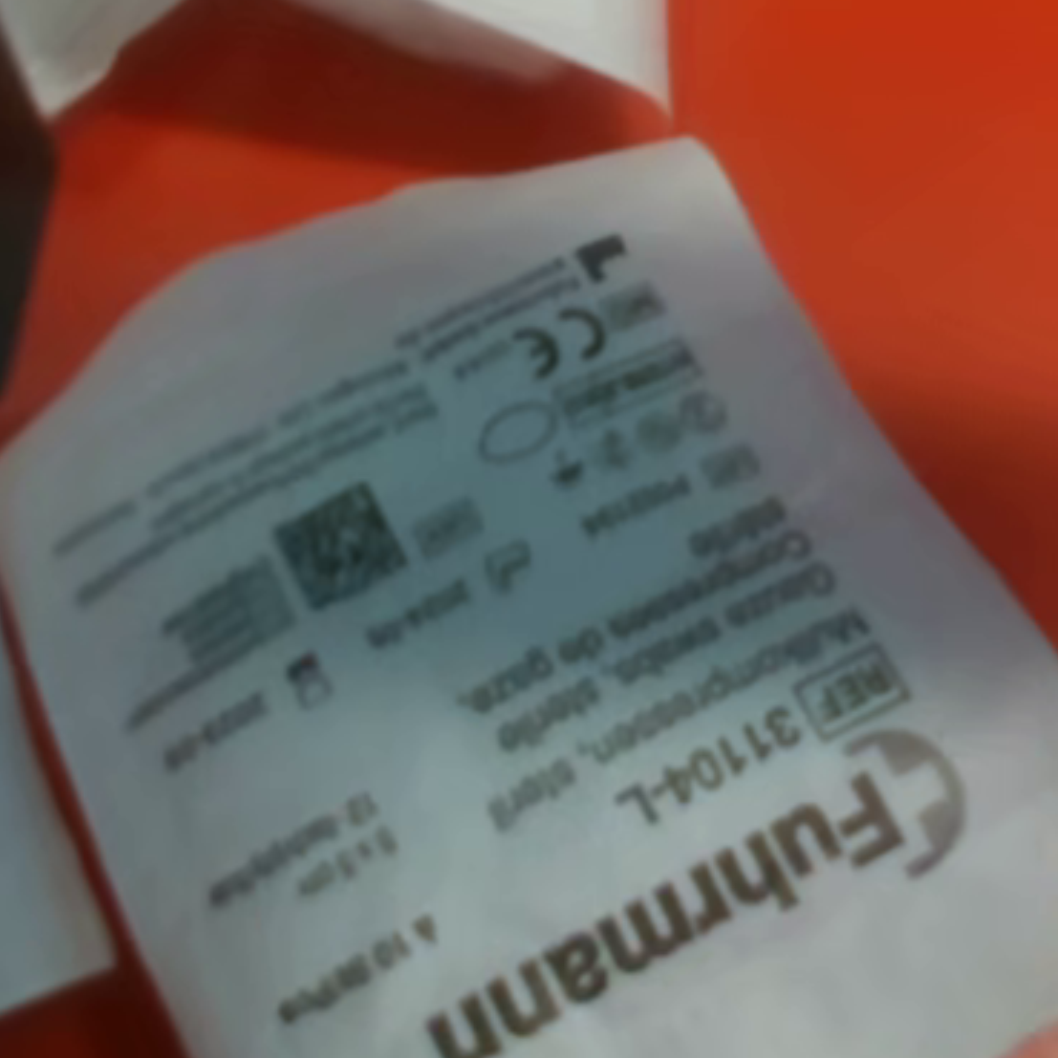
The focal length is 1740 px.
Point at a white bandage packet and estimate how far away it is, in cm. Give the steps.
Location: (563, 744)
Edge pixels: (118, 894), (939, 511)
Size in pixels = √((939 - 118)² + (894 - 511)²) = 906 px
Actual size ≈ 6.9 cm
Distance from the camera = focal length · actual size / size in pixels = 1740 · 6.9 / 906 = 13.3 cm
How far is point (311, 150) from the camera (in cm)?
18.8
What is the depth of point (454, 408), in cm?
14.3
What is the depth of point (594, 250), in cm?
15.0
